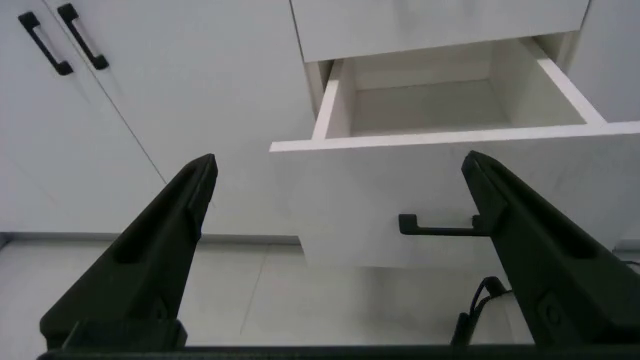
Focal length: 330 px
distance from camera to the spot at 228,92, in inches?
22.2
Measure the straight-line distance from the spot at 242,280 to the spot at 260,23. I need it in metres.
0.621
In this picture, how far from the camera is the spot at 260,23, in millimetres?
480
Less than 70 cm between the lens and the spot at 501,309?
yes
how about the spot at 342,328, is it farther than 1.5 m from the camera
no
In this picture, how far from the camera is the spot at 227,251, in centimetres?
92.1
